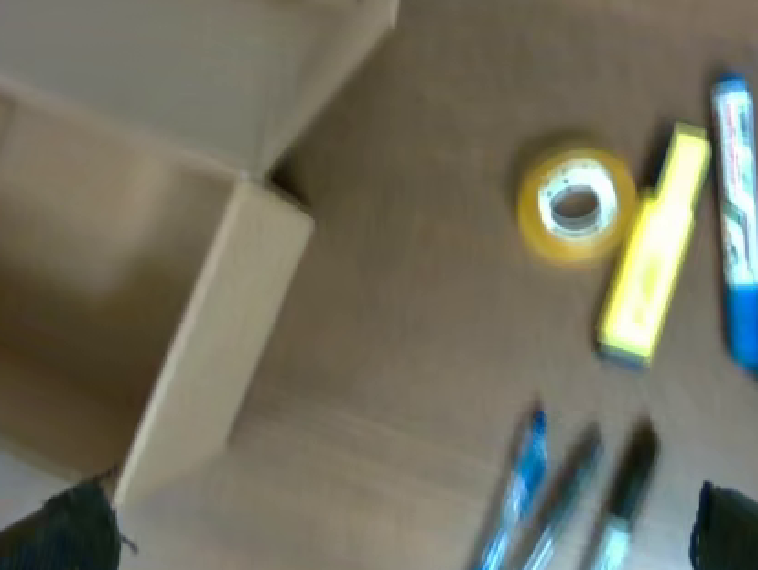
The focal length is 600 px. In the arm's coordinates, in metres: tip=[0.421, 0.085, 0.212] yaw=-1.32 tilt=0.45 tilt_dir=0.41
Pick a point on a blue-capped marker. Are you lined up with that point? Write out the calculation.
Blue-capped marker: pixel (731, 92)
Going straight down, the gripper lands at: (443, 373)
Offset right in the picture ~ 0.139 m
Offset up in the picture ~ 0.140 m
Picture right, in the arm's axes = (cos(yaw), sin(yaw)) = (cos(-1.32), sin(-1.32)) = (0.248, -0.969)
Picture up, in the arm's axes = (-sin(yaw), cos(yaw)) = (0.969, 0.248)
Move = offset right * picture right + offset up * picture up = 0.139 * (0.248, -0.969) + 0.140 * (0.969, 0.248) = (0.170, -0.100) m
Goal = tip + move = (0.421, 0.085) + (0.170, -0.100) = (0.591, -0.015) m
Length of the move = sqrt(0.170**2 + (-0.100)**2) = 0.197 m
Lined up (within 0.02 m)? 0.197 >= 0.02, so no
